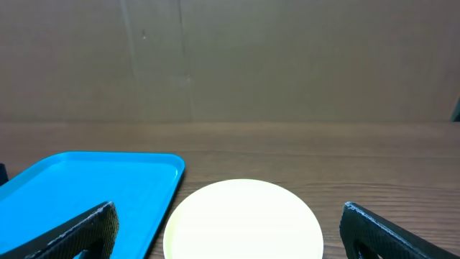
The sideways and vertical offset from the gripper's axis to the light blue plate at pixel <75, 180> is 10.8 in to the left and 7.3 in down.
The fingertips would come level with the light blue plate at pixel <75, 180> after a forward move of 10.4 in.
